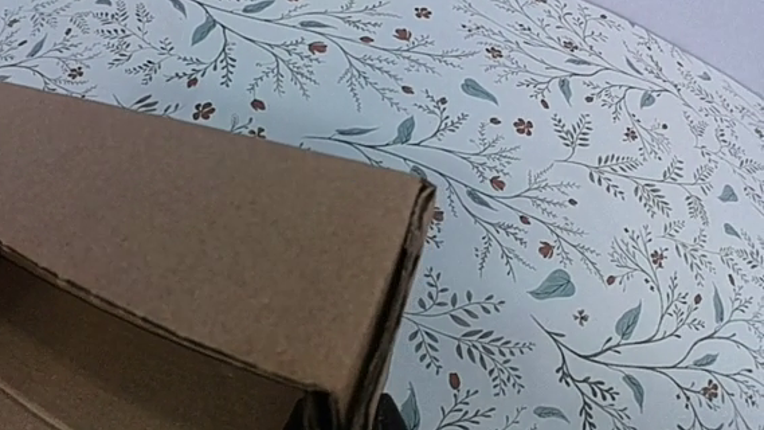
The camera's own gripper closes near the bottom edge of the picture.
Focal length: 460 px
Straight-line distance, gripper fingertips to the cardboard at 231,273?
5.2 centimetres

